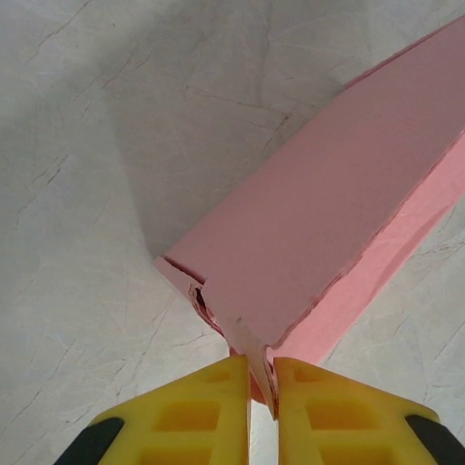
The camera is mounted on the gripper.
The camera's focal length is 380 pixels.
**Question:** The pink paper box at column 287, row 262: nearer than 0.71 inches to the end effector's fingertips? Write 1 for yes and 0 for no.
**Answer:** 0

